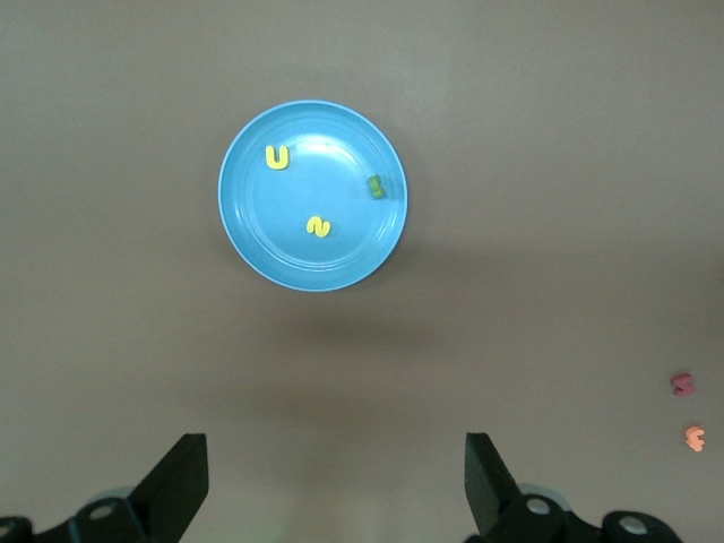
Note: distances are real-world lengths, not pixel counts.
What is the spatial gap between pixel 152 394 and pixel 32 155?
30.5 centimetres

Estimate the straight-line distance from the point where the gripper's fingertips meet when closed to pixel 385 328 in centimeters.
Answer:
35.3

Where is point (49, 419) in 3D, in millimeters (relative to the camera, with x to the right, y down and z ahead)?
(-407, 184, 560)

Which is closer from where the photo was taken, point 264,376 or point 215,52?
point 215,52

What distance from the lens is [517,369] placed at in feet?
1.721

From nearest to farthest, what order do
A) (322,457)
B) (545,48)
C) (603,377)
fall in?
(545,48) < (603,377) < (322,457)

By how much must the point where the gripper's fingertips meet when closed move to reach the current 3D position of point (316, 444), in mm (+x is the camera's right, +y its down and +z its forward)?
(-53, 151, 393)

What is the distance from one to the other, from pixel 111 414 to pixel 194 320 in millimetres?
177

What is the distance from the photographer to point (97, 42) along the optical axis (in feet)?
1.458

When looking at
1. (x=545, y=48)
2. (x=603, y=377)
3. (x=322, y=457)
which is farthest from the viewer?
(x=322, y=457)

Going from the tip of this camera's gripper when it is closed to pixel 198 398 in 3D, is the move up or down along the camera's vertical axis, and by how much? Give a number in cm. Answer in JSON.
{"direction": "down", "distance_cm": 9.1}

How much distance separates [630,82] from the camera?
441mm

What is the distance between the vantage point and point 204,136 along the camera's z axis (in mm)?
465

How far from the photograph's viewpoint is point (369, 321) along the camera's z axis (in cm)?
51.4

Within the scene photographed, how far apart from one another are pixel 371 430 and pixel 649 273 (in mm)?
375

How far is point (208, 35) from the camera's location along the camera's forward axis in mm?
440

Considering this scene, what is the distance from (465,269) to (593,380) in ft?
0.696

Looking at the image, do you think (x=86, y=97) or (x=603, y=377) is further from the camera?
(x=603, y=377)

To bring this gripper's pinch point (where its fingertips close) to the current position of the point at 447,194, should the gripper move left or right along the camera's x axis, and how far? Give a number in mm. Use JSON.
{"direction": "right", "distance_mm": 99}

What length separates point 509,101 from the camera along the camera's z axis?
449 mm

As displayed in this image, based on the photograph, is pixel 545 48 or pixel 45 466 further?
pixel 45 466

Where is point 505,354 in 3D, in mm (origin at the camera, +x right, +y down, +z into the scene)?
(166, 93, 520)

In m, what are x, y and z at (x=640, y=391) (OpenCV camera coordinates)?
(0.335, 0.140, 0.528)

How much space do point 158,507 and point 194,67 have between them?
449 millimetres

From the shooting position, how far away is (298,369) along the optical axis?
20.94 inches

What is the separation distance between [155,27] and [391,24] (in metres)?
0.239

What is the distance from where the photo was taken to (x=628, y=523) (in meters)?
0.095
